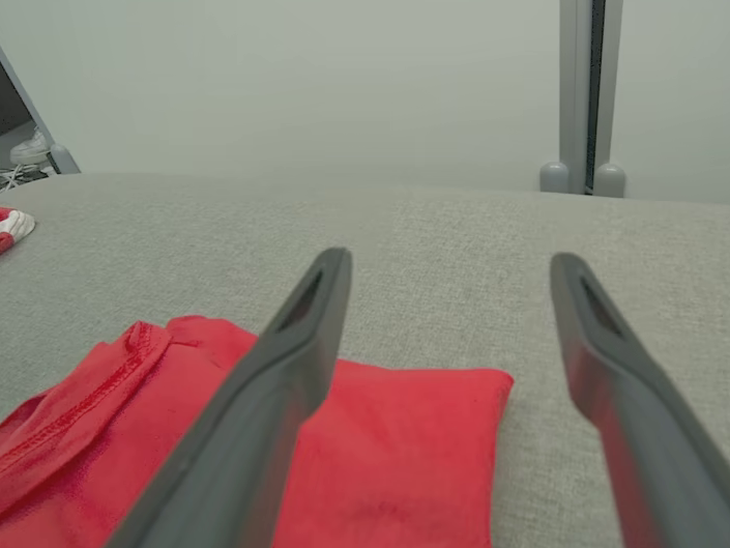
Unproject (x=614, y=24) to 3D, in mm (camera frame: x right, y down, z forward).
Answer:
(269, -273, 493)

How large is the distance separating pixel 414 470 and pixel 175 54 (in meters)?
0.798

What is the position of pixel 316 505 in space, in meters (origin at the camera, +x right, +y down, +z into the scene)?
(-0.015, 0.076, 0.177)

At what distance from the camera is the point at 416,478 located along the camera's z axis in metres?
0.179

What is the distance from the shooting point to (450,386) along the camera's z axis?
206 millimetres

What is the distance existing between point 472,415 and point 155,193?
16.79 inches

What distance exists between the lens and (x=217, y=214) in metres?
0.442

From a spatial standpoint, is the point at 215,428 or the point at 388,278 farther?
the point at 388,278

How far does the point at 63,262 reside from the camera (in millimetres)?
427

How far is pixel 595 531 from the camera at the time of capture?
0.178m

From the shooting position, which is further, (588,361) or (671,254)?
(671,254)

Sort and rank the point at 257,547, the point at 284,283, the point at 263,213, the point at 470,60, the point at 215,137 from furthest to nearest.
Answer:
1. the point at 215,137
2. the point at 470,60
3. the point at 263,213
4. the point at 284,283
5. the point at 257,547

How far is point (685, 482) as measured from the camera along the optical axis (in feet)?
0.191

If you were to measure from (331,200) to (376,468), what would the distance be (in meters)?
0.279

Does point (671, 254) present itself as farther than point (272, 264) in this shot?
No

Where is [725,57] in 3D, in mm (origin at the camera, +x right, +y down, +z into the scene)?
(377, -229, 458)

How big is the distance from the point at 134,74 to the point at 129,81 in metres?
0.019

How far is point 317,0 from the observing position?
0.635 meters

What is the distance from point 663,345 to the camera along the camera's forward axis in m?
0.229

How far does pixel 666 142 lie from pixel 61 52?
96.6cm

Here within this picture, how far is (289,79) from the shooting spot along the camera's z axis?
0.731 meters

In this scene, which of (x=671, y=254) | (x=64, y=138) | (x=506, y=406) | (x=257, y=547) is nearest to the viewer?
(x=257, y=547)

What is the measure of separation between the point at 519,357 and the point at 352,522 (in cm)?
11.4
